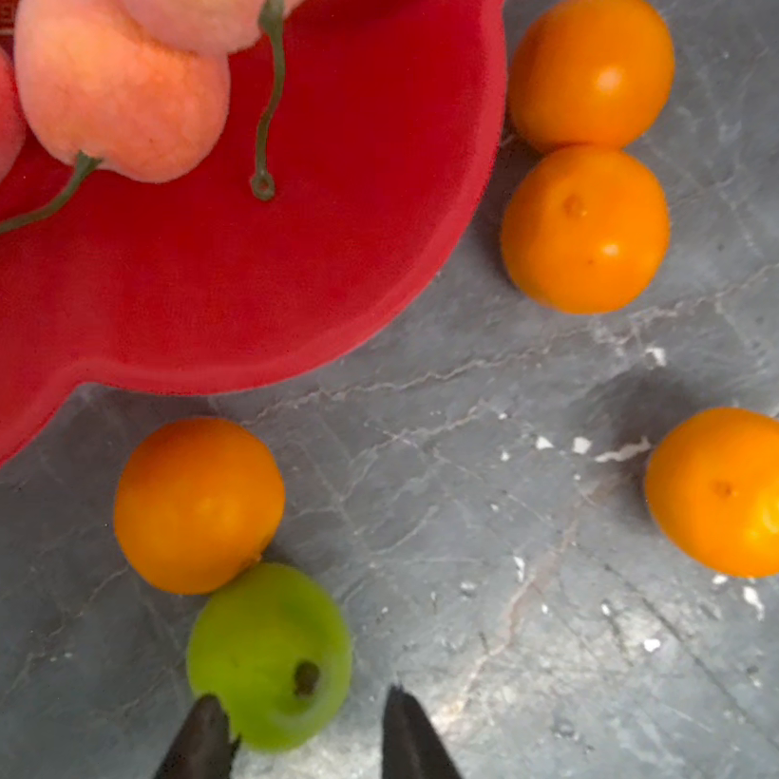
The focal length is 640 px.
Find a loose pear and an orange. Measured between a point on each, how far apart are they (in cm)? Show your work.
Loose pear: pixel (270, 657), depth ≈ 11.1 cm
Orange: pixel (199, 503), depth ≈ 11.7 cm
Offset in the image plane ≈ 2.8 cm
Depth offset = 11.7 - 11.1 = 0.6 cm
Total distance = sqrt(offset in the image plane^2 + depth offset^2) = sqrt(2.8^2 + 0.6^2) = 2.9 cm
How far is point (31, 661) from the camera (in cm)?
14.0
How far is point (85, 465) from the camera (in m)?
0.144
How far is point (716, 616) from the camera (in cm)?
14.9
